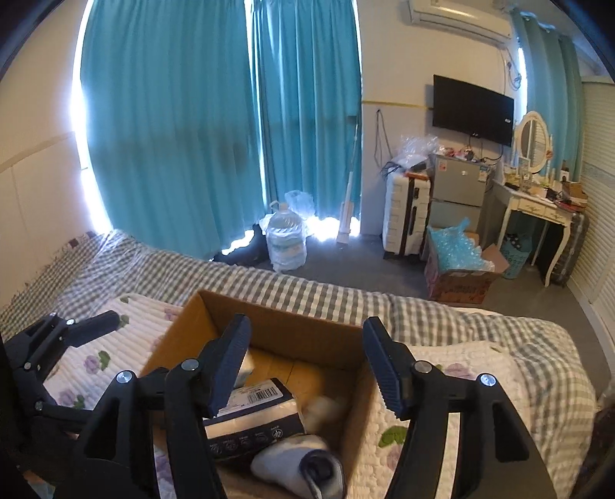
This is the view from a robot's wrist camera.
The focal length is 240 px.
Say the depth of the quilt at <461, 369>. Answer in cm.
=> Roughly 25cm.
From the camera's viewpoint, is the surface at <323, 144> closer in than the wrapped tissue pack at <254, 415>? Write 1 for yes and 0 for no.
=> 0
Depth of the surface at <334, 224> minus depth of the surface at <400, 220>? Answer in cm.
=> Roughly 59cm.
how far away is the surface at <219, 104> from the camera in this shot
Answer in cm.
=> Roughly 136cm.
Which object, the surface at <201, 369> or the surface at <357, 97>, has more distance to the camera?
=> The surface at <357, 97>.
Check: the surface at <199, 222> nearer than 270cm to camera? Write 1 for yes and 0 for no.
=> 1
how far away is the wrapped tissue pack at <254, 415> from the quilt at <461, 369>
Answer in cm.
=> Roughly 27cm.
